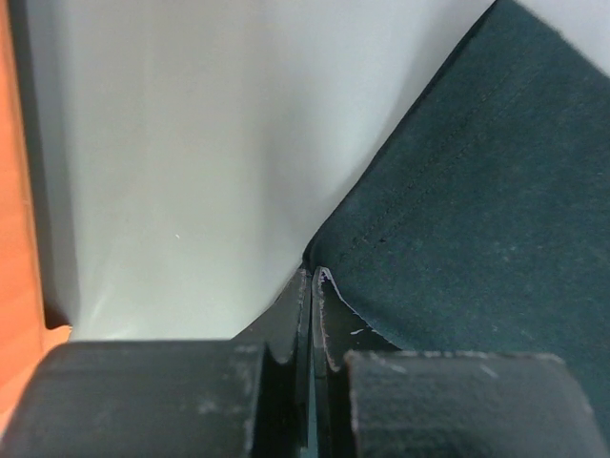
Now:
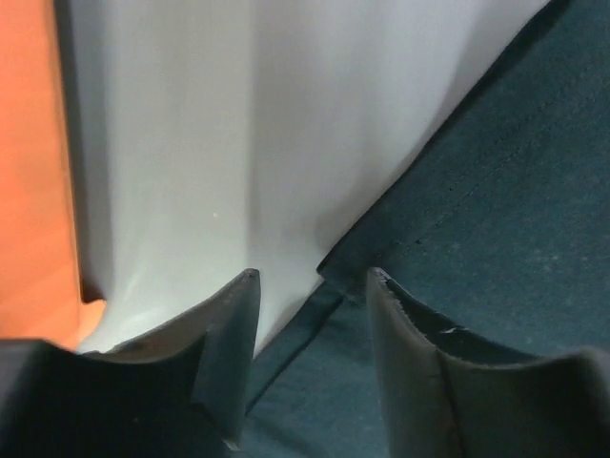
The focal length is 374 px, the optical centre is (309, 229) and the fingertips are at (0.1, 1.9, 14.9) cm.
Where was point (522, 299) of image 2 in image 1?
[485, 289]
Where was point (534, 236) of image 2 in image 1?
[492, 229]
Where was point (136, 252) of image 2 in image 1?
[101, 276]
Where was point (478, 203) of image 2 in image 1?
[437, 200]
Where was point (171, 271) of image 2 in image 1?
[137, 293]
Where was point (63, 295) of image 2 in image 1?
[24, 323]
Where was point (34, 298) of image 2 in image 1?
out of view
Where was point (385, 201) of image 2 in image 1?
[348, 201]
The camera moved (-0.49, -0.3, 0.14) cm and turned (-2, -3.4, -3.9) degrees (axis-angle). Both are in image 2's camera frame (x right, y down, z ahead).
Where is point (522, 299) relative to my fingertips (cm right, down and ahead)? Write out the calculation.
In image 1: (485, 289)
Lens distortion: small, but the parallax is too slight for a reliable depth
Depth ~ 14.4 cm
Right of the camera = (x - centre x) * depth / focal length = (522 - 309) * 14.4 / 374 = 8.2 cm
Down from the camera = (y - centre y) * depth / focal length = (299 - 229) * 14.4 / 374 = 2.7 cm
From the fingertips = (right, down, depth) - fingertips = (8.2, 2.7, 14.4) - (0.1, 1.9, 14.9) = (8.1, 0.8, -0.5) cm
Would closing now pinch that exact spot? no
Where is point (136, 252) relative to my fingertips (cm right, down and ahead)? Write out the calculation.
In image 1: (101, 276)
Lens distortion: small
Without the rotation = (101, 276) rotated by (2, 3.4, 3.9) degrees = (128, 249)
Disparity in x = 128 - 136 = -8 px, too small to triangulate
Depth ~ 18.0 cm
Right of the camera = (x - centre x) * depth / focal length = (136 - 309) * 18.0 / 374 = -8.3 cm
Down from the camera = (y - centre y) * depth / focal length = (252 - 229) * 18.0 / 374 = 1.1 cm
From the fingertips = (right, down, depth) - fingertips = (-8.3, 1.1, 18.0) - (0.1, 1.9, 14.9) = (-8.4, -0.8, 3.1) cm
Would closing now pinch that exact spot? no
